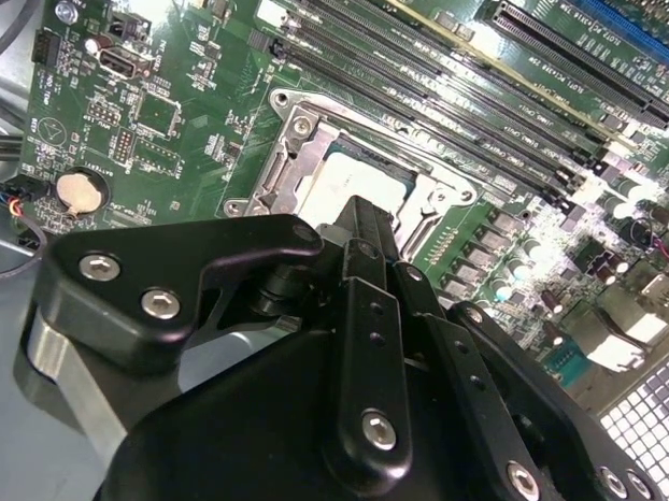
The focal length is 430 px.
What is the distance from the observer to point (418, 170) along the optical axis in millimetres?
191

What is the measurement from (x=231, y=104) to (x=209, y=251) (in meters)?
0.111

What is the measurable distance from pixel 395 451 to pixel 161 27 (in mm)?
175

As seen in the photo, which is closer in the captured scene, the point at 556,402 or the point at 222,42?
the point at 556,402

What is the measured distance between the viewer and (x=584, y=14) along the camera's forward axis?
0.534ft

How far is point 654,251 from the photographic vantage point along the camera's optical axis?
0.212 metres

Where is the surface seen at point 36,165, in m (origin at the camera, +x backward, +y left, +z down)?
(-0.194, 0.138, -0.040)

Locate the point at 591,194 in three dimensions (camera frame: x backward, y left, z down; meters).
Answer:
(-0.180, -0.110, -0.024)

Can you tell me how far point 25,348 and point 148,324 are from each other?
3.1cm

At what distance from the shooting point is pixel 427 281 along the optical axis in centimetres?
13.0

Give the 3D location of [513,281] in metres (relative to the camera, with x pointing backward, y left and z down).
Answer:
(-0.222, -0.093, 0.016)

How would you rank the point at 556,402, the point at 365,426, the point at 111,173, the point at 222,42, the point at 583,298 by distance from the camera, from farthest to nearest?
1. the point at 583,298
2. the point at 111,173
3. the point at 222,42
4. the point at 556,402
5. the point at 365,426

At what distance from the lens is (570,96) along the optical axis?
17.8cm

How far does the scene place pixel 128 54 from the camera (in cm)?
17.1

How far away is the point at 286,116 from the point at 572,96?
12.2 cm

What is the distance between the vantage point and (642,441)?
0.649 ft

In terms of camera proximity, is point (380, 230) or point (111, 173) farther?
point (111, 173)

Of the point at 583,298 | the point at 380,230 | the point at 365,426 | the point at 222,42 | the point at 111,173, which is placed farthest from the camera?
the point at 583,298

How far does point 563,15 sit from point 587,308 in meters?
0.145

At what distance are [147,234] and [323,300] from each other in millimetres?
48

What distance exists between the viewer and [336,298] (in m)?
0.102

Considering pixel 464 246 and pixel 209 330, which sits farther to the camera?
pixel 464 246

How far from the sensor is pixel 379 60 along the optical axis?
17.0 cm
